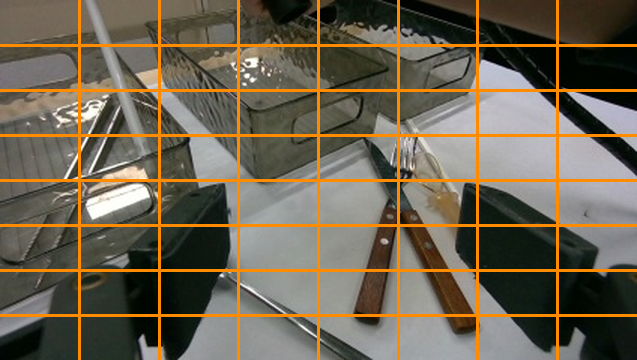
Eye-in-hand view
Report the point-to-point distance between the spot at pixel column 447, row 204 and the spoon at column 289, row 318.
Approximately 16.0 cm

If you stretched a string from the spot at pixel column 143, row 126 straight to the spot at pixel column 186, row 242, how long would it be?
Approximately 33.1 cm

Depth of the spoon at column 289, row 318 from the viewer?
Approximately 20.3 cm

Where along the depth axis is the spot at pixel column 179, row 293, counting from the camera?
Approximately 6.7 cm

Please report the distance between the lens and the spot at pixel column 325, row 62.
Approximately 38.9 cm

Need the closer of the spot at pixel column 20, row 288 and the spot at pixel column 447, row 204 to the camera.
The spot at pixel column 20, row 288

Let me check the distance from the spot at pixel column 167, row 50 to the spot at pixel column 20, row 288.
Approximately 26.7 cm

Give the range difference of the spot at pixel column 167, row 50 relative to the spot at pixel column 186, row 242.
Approximately 29.0 cm

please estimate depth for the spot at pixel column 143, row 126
Approximately 35.1 cm

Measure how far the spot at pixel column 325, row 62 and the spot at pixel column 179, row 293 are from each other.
Approximately 36.3 cm

